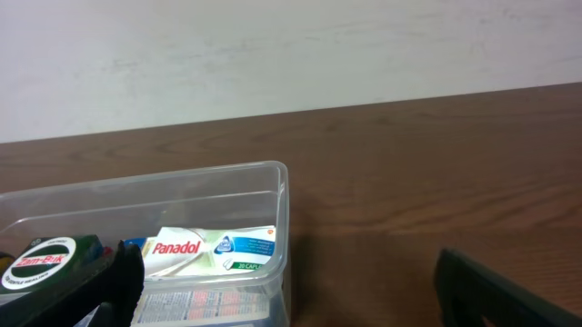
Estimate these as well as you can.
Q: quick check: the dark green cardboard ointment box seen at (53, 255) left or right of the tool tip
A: Left
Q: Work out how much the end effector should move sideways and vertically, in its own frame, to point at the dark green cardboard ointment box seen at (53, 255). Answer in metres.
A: 0.213 meters left, then 0.115 meters down
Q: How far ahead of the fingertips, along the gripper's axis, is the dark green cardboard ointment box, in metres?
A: 0.131 meters
